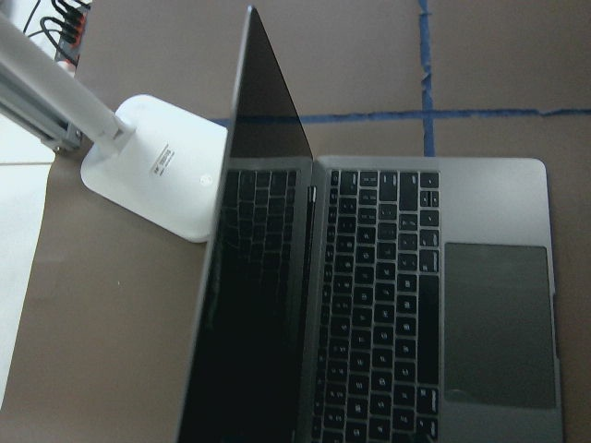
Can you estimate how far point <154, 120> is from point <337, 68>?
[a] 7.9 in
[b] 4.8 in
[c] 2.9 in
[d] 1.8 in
[a] 7.9 in
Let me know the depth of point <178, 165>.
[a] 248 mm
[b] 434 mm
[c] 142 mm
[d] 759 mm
[b] 434 mm
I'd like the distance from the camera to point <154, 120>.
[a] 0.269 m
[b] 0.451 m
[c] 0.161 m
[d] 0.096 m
[b] 0.451 m
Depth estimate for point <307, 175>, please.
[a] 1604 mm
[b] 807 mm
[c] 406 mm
[c] 406 mm
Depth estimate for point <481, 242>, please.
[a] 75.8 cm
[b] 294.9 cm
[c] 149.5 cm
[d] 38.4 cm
[d] 38.4 cm
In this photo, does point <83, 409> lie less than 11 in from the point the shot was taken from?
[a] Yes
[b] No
[b] No
